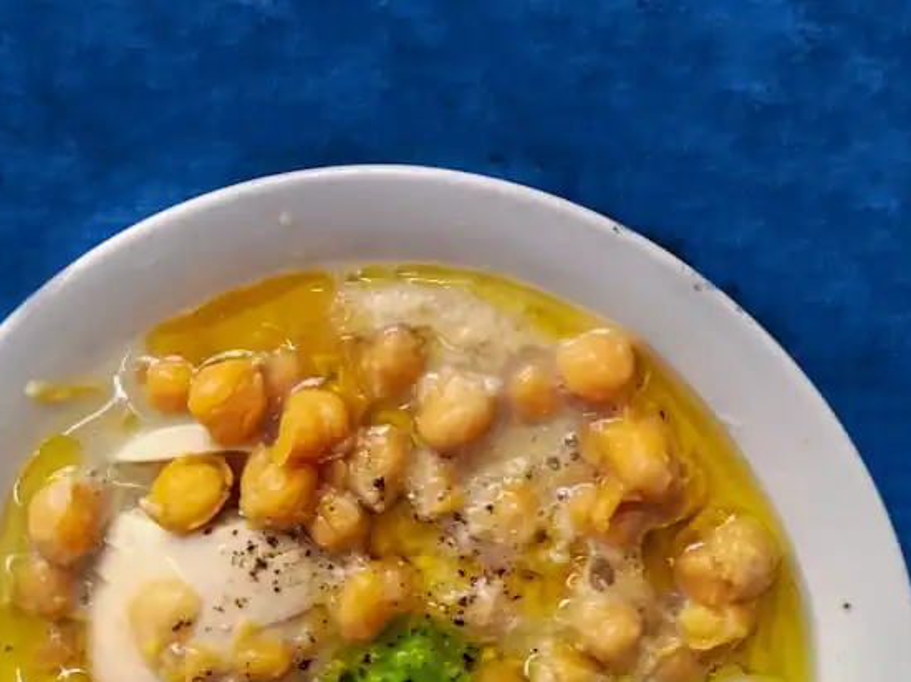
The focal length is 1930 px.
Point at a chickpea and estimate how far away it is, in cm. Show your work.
Location: (729, 563)
Opposite edges: (679, 585), (776, 543)
Span in pixels = sqrt((776 - 679)**2 + (585 - 543)**2) = 106 px
Real span ~ 1.5 cm
Distance = focal length * real span / span in pixels = 1930 * 1.5 / 106 = 27.3 cm
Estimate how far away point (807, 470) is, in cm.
27.3
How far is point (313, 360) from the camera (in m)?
0.28
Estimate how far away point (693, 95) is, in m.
0.28
